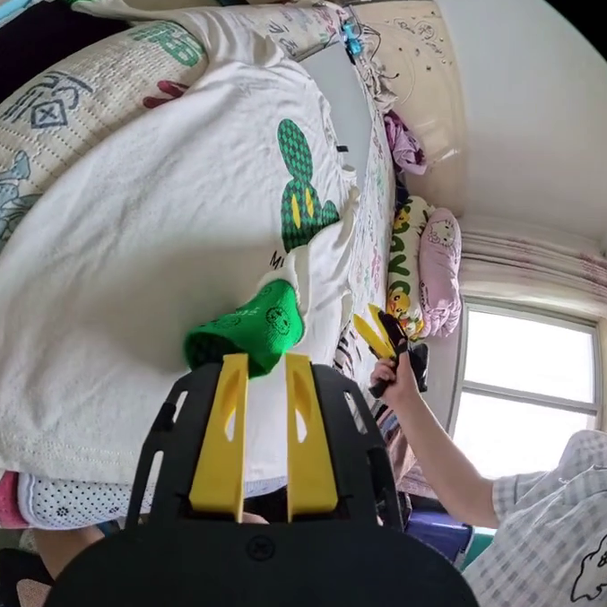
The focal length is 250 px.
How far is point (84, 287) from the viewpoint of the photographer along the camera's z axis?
0.112 meters

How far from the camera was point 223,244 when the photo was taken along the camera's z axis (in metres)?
0.221

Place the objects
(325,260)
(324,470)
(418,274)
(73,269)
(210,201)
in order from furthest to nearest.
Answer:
(418,274) > (325,260) > (210,201) > (73,269) > (324,470)

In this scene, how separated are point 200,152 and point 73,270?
0.480 feet

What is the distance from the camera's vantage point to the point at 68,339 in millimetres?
101

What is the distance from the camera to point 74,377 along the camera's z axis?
3.96 inches

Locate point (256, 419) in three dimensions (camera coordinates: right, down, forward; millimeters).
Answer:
(-52, 134, 268)

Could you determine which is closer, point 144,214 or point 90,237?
point 90,237

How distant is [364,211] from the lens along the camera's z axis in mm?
750

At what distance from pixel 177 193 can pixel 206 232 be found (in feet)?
0.137

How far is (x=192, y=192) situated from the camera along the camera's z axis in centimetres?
18.6

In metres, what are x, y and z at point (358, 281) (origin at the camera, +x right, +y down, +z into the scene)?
(0.151, -0.061, 0.695)

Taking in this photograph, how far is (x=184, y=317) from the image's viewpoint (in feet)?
0.591

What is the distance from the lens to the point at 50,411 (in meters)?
0.083

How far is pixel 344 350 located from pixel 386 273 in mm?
780

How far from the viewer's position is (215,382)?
0.093 m

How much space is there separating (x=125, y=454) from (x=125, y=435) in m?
0.014

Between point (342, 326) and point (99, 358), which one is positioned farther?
point (342, 326)

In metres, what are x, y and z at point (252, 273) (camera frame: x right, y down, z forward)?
(-0.052, -0.033, 0.261)

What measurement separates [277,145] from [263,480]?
448 millimetres

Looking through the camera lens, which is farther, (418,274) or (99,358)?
(418,274)

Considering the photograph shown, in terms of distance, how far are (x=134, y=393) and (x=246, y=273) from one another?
0.512ft

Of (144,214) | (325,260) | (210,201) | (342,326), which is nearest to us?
(144,214)
